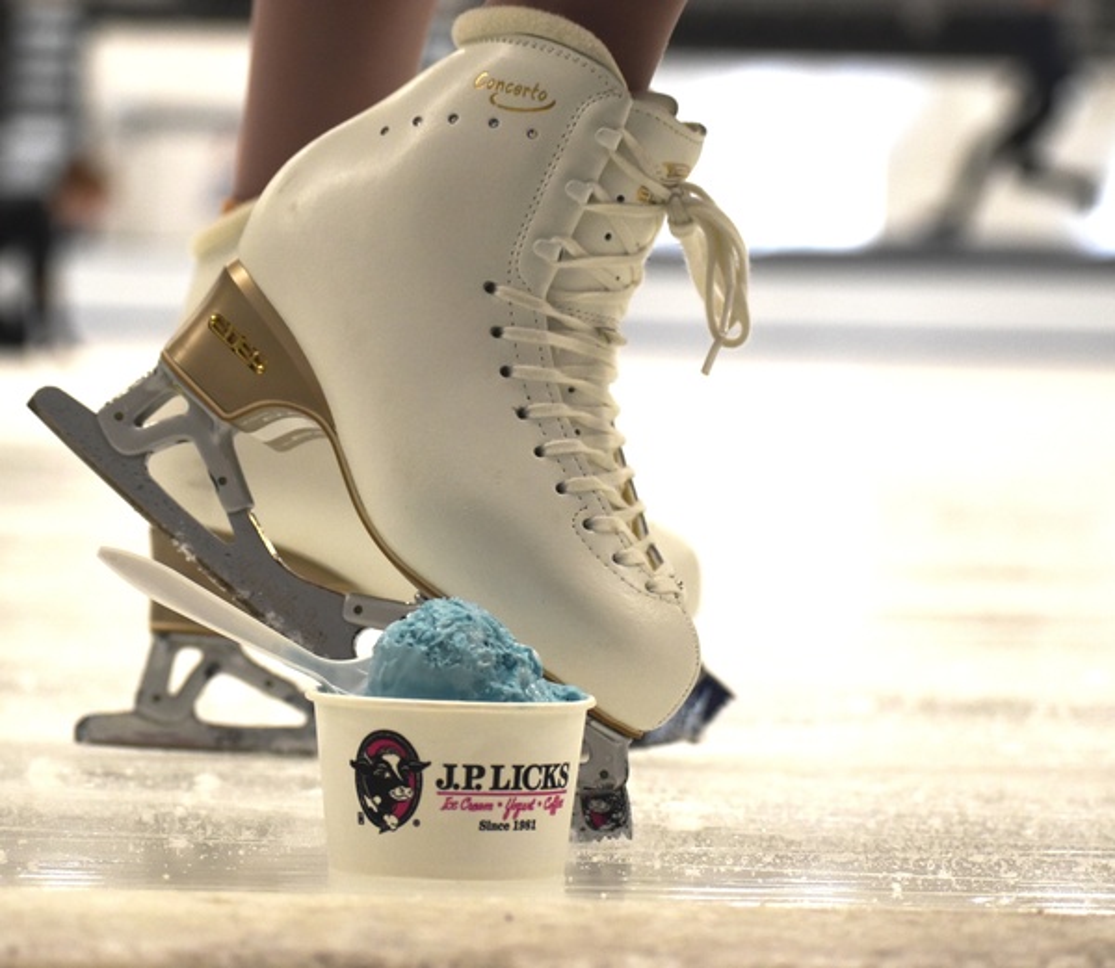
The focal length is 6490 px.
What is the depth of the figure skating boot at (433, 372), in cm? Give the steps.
Opposite edges: (577, 0), (577, 841)
True size ~ 28.7 cm
Size in the image = 841 - 0 = 841 px
Depth = focal length * true size / size in the image = 6490 * 28.7 / 841 = 221.5 cm
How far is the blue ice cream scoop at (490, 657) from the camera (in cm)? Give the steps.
Opposite edges: (365, 690), (586, 697)
True size ~ 7.1 cm
Size in the image = sqrt((586 - 365)**2 + (697 - 690)**2) = 221 px
Depth = focal length * true size / size in the image = 6490 * 7.1 / 221 = 208.5 cm
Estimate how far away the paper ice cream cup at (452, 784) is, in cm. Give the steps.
Opposite edges: (320, 782), (576, 791)
True size ~ 8.2 cm
Size in the image = sqrt((576 - 320)**2 + (791 - 782)**2) = 256 px
Depth = focal length * true size / size in the image = 6490 * 8.2 / 256 = 207.9 cm
